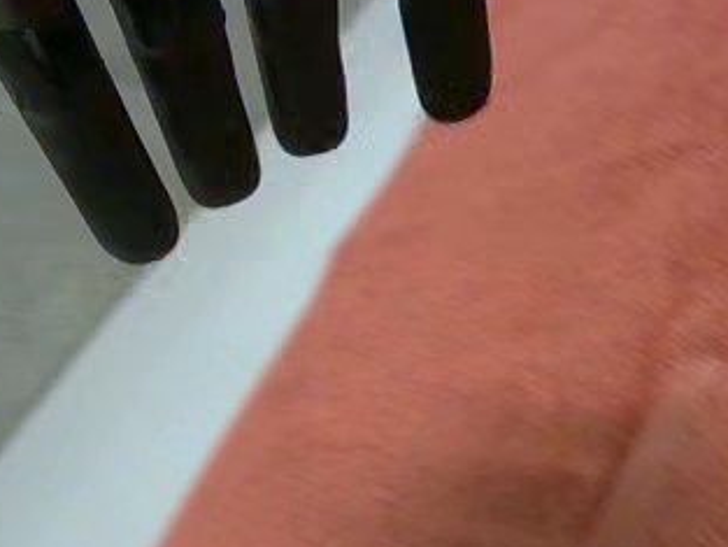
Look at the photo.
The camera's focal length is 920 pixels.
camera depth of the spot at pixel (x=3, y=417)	61.8 cm
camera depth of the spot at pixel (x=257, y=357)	42.9 cm
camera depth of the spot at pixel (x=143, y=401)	49.2 cm
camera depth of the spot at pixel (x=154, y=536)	37.4 cm
